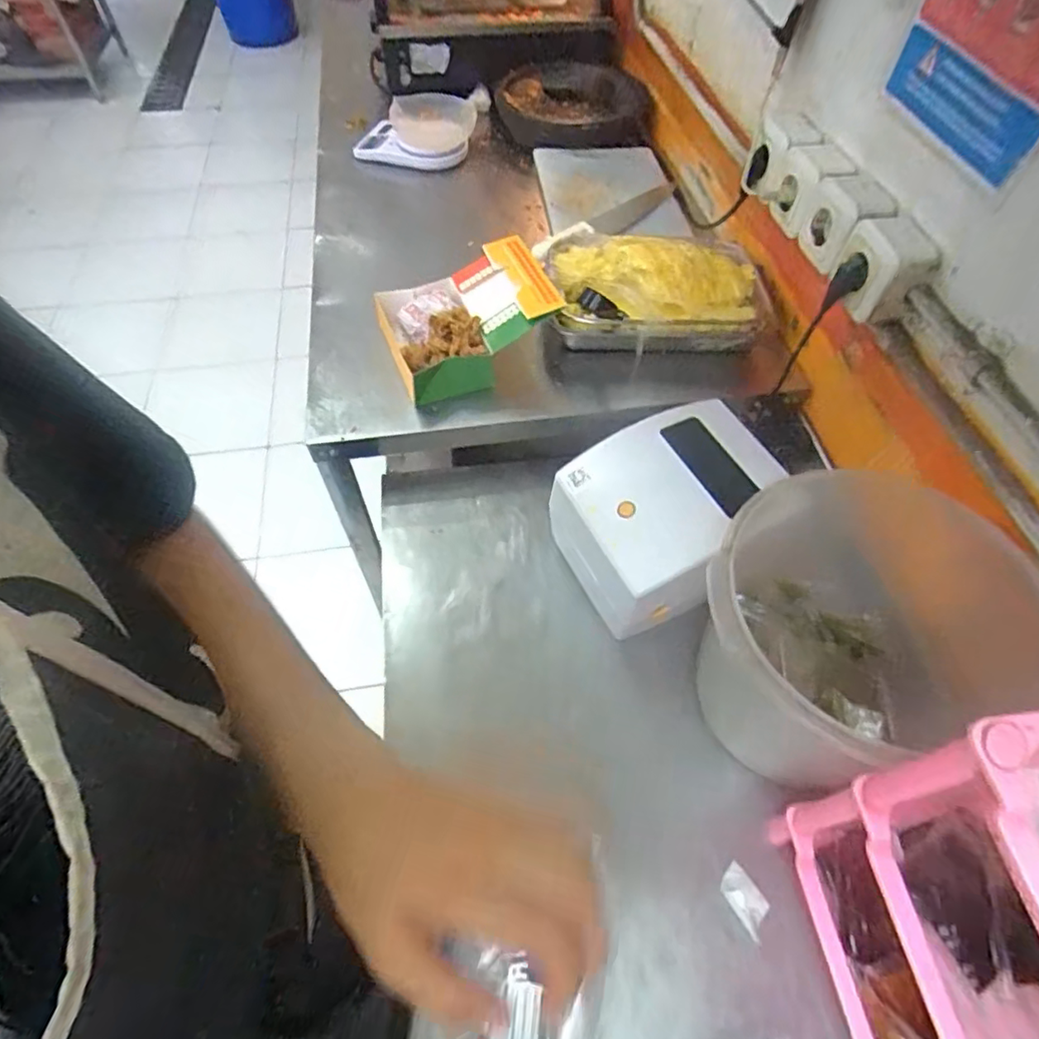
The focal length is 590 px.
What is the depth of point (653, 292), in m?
0.786
